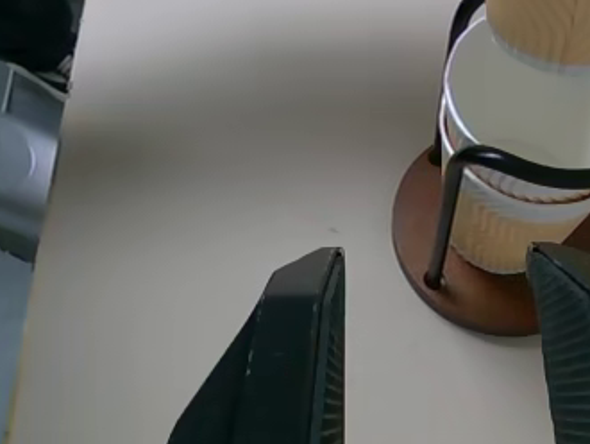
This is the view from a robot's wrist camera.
Estimate how far the spot at pixel (358,99) lies from the spot at pixel (478,149) in the physical scene. Tell me briefly.

Roughly 145 millimetres.

Need the farther of the spot at pixel (478,149) and the spot at pixel (315,235) from the camera. Answer in a sentence.

It would be the spot at pixel (315,235).

Which one is more distant from the lens: the spot at pixel (31,400) or the spot at pixel (285,375)? Tell me briefly.

Farther: the spot at pixel (31,400)

Say how far the spot at pixel (315,235) is from the spot at pixel (213,185). Tell me briefly.

roughly 57 millimetres

